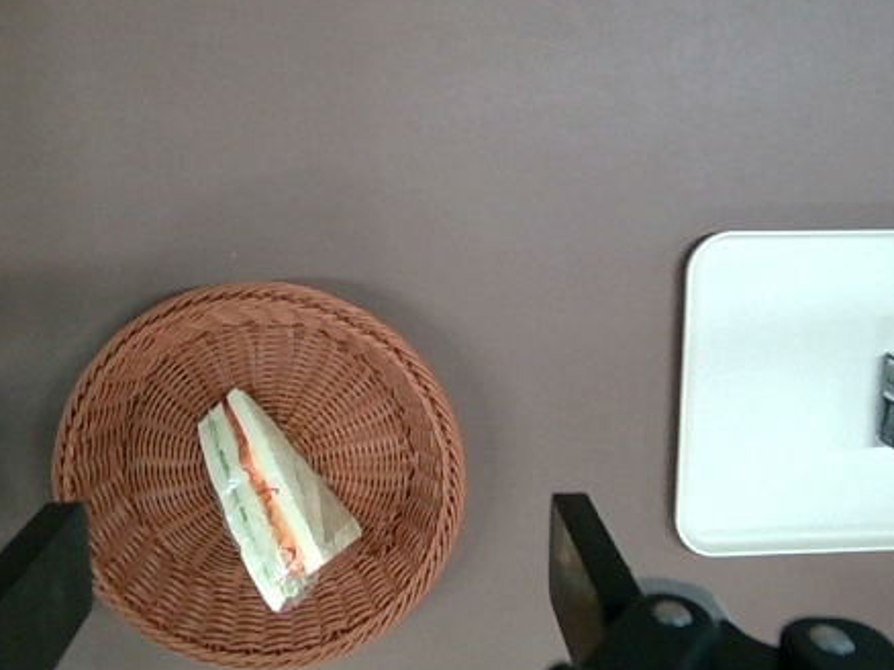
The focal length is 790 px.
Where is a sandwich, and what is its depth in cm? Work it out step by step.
Location: (276, 497)
Endpoints: (227, 527), (305, 461)
Size in the image = √((305 - 227)² + (527 - 461)²) = 102 px
Real size ≈ 6.7 cm
Depth = focal length · real size / size in the image = 790 · 6.7 / 102 = 51.9 cm
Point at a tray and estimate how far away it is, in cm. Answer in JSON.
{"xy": [784, 442], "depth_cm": 63.3}
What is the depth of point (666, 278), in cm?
61.0
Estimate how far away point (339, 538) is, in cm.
54.7
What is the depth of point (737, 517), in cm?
63.9
